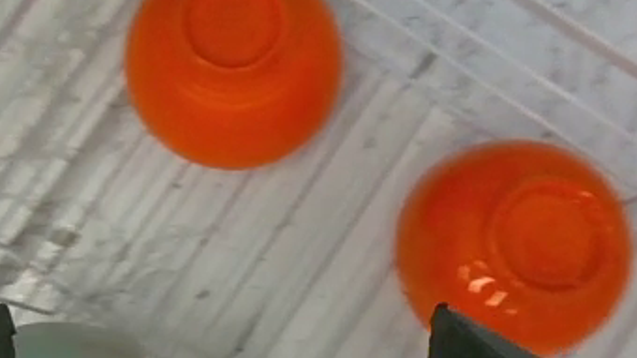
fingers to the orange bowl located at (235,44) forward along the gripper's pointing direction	193 millimetres
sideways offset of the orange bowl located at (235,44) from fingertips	right: 6 millimetres
